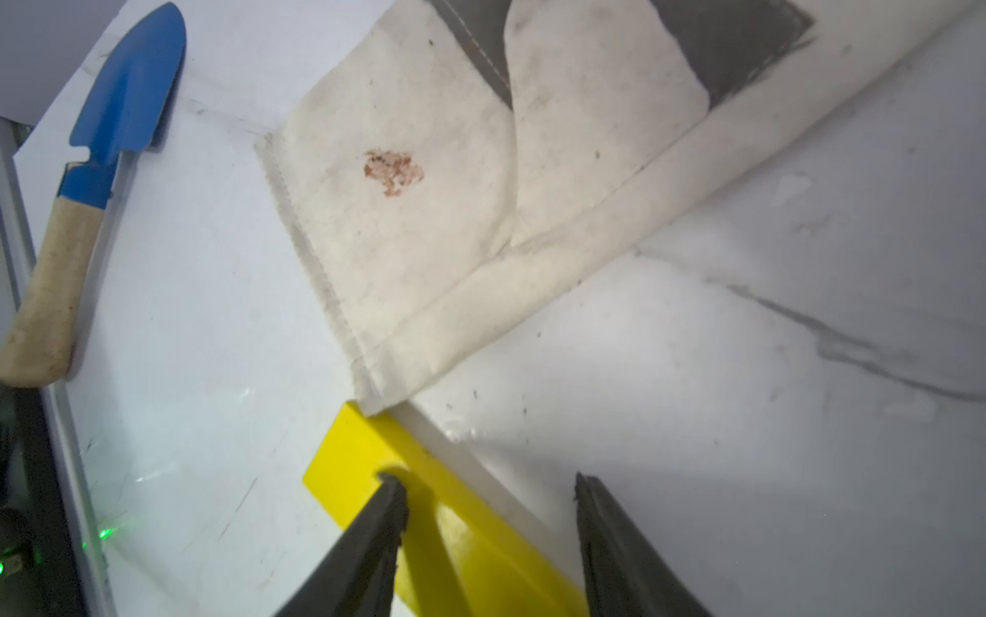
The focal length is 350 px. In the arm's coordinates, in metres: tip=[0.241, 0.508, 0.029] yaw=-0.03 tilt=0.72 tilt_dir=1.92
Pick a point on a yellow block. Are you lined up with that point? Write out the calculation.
Yellow block: at (470, 568)
Spot straight below the gripper: (501, 489)
Offset right in the picture ≈ -0.005 m
Offset up in the picture ≈ -0.015 m
Picture right, in the arm's axes = (cos(yaw), sin(yaw)) = (cos(-0.03), sin(-0.03)) = (1.000, -0.030)
Picture up, in the arm's axes = (-sin(yaw), cos(yaw)) = (0.030, 1.000)
Move = offset right × picture right + offset up × picture up = -0.005 × (1.000, -0.030) + (-0.015) × (0.030, 1.000) = (-0.005, -0.015) m
New position = tip + move = (0.241, 0.508) + (-0.005, -0.015) = (0.236, 0.493) m
Length of the move = √((-0.005)² + (-0.015)²) = 0.016 m
Lined up (within 0.02 m)? 0.016 < 0.02, so yes
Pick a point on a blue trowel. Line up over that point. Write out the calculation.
Blue trowel: at (121, 112)
Spot straight below the gripper: (501, 489)
Offset right in the picture ≈ -0.217 m
Offset up in the picture ≈ 0.167 m
Picture right, in the arm's axes = (cos(yaw), sin(yaw)) = (cos(-0.03), sin(-0.03)) = (1.000, -0.030)
Picture up, in the arm's axes = (-sin(yaw), cos(yaw)) = (0.030, 1.000)
Move = offset right × picture right + offset up × picture up = -0.217 × (1.000, -0.030) + 0.167 × (0.030, 1.000) = (-0.212, 0.174) m
New position = tip + move = (0.241, 0.508) + (-0.212, 0.174) = (0.029, 0.682) m
Length of the move = √((-0.212)² + 0.174²) = 0.274 m
Lined up already (within 0.02 m)? 0.274 ≥ 0.02, so no
